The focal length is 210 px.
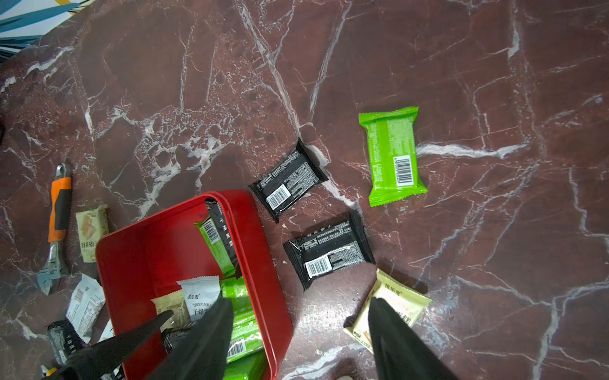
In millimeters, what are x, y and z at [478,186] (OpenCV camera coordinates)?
(169, -1, 201)

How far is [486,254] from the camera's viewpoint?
0.20 m

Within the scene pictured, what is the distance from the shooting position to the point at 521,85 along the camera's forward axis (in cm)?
19.1

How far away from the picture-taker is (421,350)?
0.212ft

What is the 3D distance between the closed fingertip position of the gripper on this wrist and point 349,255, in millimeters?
134

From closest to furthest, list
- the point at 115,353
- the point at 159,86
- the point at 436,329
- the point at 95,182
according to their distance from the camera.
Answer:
the point at 115,353 → the point at 436,329 → the point at 159,86 → the point at 95,182

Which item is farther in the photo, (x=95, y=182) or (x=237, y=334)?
(x=95, y=182)

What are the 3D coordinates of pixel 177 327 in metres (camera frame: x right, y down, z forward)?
(-0.153, 0.165, 0.268)

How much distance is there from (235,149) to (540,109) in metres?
0.30

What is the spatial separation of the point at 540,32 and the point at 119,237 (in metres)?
0.48

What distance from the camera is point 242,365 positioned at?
0.22 m

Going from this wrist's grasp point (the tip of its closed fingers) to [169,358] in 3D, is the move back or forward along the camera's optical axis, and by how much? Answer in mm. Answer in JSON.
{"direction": "back", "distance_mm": 32}

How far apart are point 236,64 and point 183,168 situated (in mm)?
143

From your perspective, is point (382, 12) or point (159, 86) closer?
point (382, 12)

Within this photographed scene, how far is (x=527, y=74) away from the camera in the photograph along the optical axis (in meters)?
0.19

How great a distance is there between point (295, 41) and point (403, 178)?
18.4 centimetres

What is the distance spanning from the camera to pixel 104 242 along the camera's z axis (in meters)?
0.25

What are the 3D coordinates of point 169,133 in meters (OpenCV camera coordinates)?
(-0.177, -0.068, 0.292)

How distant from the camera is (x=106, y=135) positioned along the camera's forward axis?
323mm

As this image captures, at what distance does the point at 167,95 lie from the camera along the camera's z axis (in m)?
0.29

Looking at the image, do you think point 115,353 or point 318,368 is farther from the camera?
point 318,368

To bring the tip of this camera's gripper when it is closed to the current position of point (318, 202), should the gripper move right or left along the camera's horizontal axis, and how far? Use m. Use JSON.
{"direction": "right", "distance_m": 0.021}

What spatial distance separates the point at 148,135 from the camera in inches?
11.88

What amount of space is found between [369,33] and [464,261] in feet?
0.76

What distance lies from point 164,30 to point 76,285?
39.6 cm

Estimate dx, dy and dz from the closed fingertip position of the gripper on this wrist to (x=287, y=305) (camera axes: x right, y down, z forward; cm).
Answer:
(-1.5, 8.0, 15.7)

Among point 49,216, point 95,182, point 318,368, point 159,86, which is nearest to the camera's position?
point 318,368
